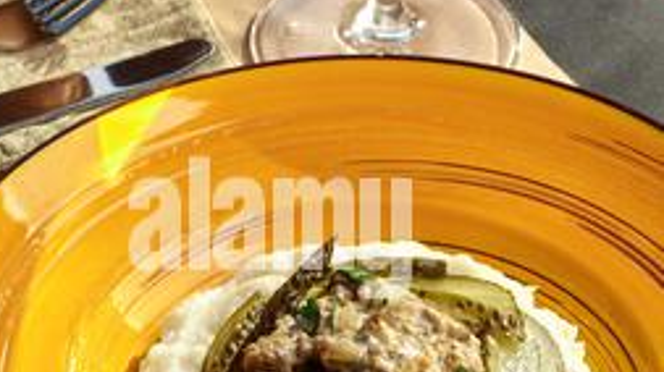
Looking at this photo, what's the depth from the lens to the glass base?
1237 millimeters
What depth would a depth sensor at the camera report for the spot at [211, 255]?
1109 millimeters
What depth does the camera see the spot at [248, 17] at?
1238 millimeters
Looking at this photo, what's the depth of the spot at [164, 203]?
1114 millimeters
